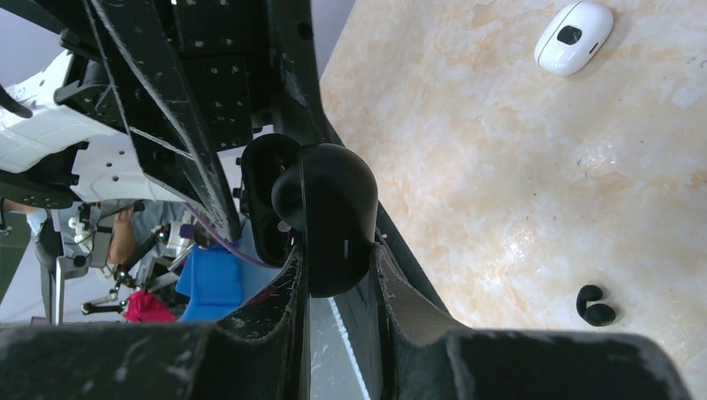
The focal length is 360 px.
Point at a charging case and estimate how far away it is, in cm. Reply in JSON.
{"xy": [575, 35], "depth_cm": 27.0}
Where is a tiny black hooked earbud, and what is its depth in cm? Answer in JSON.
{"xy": [599, 314], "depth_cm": 23.6}
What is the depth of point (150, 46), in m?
0.132
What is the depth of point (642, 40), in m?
0.253
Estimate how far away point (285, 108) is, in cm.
17.7
